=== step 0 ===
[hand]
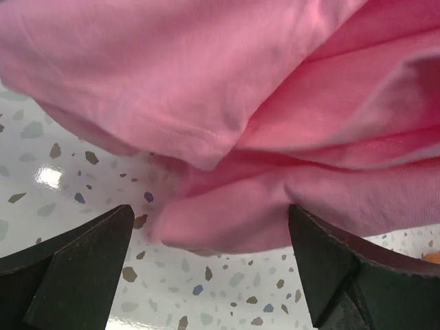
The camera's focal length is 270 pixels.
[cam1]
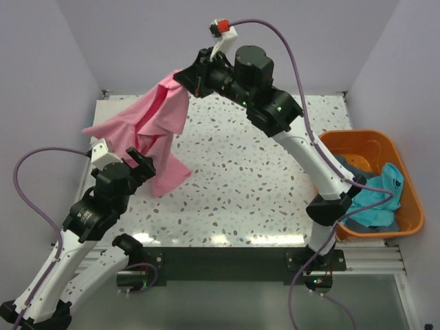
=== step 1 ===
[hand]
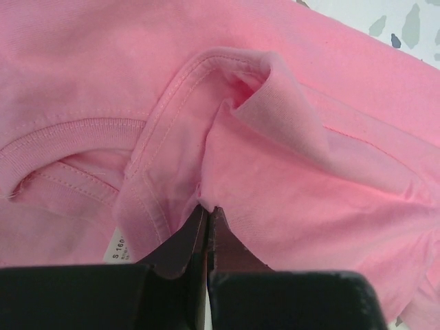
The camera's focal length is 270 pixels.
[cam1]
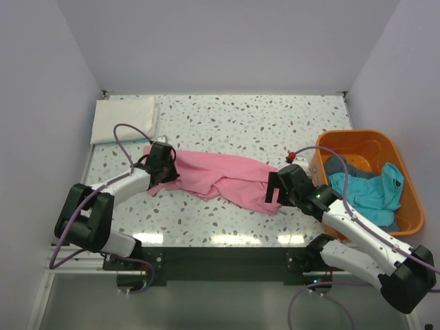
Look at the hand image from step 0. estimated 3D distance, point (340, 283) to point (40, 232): 34.0 cm
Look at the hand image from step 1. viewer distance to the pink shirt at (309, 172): 16.7 cm
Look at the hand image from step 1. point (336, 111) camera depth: 16.3 cm
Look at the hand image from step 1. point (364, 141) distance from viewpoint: 16.8 cm
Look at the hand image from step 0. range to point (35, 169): 32.5 cm
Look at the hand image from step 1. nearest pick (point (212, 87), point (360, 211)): Point (212, 87)
